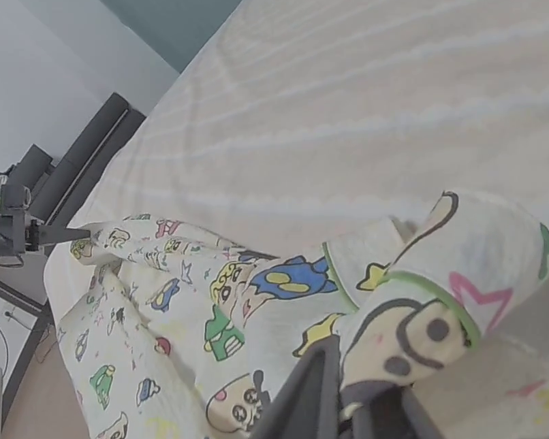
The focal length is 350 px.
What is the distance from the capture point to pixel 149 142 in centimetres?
88.2

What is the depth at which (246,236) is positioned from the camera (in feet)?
1.031

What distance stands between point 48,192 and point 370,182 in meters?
2.492

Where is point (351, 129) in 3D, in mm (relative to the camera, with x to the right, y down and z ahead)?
(63, -74, 280)

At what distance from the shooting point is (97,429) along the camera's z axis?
11.32 inches

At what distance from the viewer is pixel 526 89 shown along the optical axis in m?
0.168

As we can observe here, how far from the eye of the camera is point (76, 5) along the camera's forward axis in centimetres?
212.8

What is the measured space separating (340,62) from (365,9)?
0.117m

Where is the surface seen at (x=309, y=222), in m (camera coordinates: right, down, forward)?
(0.026, 0.002, 0.260)

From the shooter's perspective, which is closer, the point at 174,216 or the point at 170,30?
the point at 174,216

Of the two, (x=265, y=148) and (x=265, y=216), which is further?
(x=265, y=148)

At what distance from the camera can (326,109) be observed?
32.5 centimetres

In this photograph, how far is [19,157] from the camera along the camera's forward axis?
2.155m

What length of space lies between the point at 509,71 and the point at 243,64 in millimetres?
567

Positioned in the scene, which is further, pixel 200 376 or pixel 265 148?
pixel 265 148

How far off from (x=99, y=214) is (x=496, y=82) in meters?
0.858

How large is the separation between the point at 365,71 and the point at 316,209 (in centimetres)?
15.4

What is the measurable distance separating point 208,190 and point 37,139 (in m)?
2.429

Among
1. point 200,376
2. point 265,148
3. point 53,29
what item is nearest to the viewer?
point 200,376

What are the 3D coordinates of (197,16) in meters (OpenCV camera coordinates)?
(-0.525, -1.251, 1.995)

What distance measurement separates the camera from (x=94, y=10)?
7.229ft

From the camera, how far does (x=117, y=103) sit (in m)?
2.405

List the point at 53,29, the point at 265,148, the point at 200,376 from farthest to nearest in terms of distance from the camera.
the point at 53,29 > the point at 265,148 > the point at 200,376
